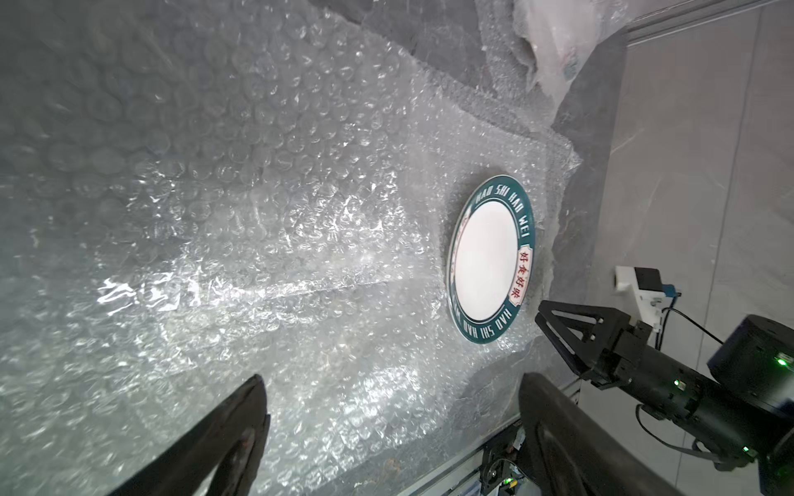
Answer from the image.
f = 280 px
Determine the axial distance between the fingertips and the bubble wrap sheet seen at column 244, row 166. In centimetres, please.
9.5 cm

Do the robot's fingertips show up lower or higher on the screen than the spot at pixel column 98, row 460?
higher

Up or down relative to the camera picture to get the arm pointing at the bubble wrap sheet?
up

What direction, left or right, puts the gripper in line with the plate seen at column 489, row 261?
right

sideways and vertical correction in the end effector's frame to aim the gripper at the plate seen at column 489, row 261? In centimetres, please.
right 11.1 cm; down 7.8 cm

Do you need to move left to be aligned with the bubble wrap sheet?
yes

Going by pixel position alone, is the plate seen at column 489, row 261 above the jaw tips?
yes

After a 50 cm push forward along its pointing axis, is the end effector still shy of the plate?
no

